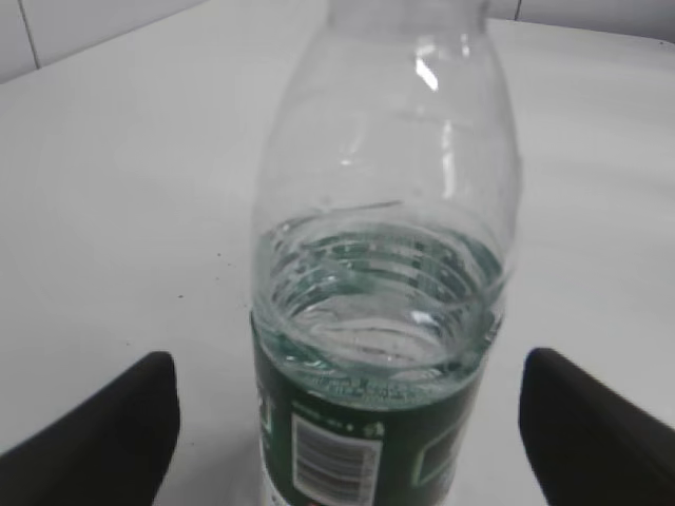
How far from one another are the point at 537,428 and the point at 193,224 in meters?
0.225

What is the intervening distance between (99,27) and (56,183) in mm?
271

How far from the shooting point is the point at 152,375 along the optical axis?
9.3 centimetres

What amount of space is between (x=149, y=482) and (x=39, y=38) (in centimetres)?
47.8

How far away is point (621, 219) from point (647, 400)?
0.131 metres

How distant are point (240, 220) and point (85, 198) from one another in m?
0.092

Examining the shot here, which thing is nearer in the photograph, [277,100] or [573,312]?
[573,312]

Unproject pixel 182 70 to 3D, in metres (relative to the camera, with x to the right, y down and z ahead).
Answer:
(-0.138, -0.148, 0.466)

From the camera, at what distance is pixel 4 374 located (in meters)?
0.200

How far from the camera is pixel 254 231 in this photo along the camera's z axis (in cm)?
27.8

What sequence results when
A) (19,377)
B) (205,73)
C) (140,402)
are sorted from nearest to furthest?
(140,402) → (19,377) → (205,73)

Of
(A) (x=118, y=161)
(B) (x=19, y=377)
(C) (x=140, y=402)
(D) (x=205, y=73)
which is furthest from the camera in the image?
(D) (x=205, y=73)

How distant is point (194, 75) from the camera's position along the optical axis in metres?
0.456

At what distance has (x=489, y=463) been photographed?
17.9 centimetres

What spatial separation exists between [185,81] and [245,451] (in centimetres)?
35.0

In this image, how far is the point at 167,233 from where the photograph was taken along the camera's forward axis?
276 mm

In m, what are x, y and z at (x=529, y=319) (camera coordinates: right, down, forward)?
(0.087, 0.038, 0.236)

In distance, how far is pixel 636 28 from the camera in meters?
0.648

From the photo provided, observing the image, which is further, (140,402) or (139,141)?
(139,141)

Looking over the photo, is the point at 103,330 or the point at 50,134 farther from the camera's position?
the point at 50,134

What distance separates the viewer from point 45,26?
0.455 metres

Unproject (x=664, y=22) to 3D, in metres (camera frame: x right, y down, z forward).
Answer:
(0.399, -0.260, 0.636)

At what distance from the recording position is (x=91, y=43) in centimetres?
50.6
